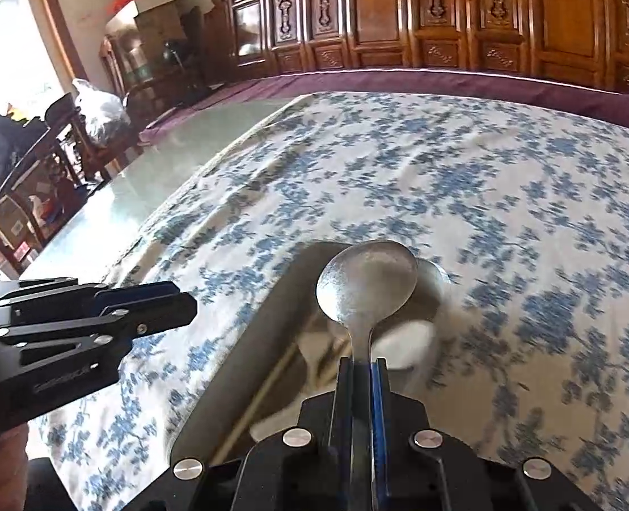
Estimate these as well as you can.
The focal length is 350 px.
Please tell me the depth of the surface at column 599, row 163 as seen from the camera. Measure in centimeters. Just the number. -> 34.1
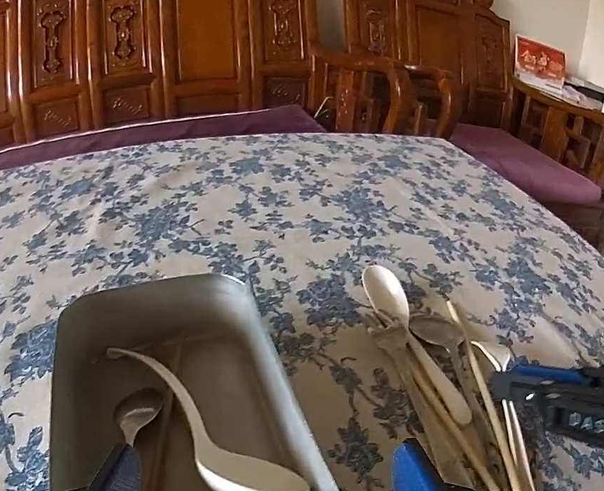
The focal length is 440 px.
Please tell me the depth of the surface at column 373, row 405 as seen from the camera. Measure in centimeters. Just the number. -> 26.4
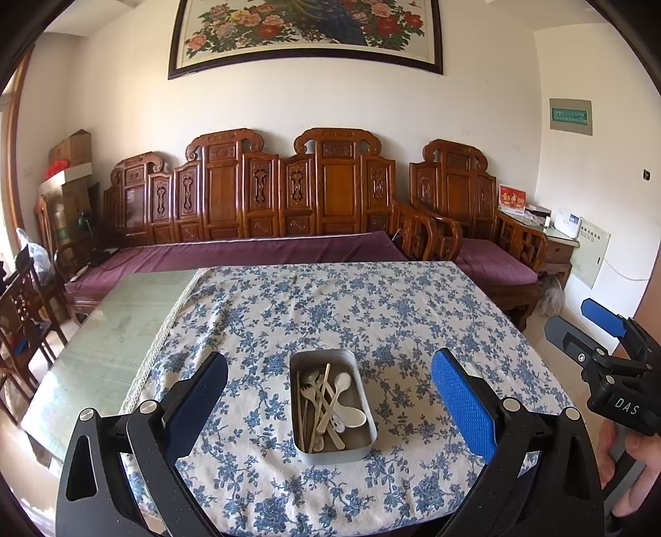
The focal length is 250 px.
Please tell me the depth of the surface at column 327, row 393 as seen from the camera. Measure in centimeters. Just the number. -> 42.9
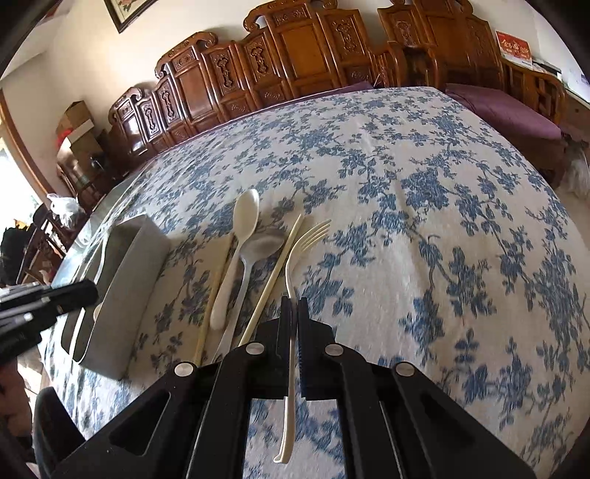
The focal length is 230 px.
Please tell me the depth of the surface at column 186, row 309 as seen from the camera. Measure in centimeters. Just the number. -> 19.6
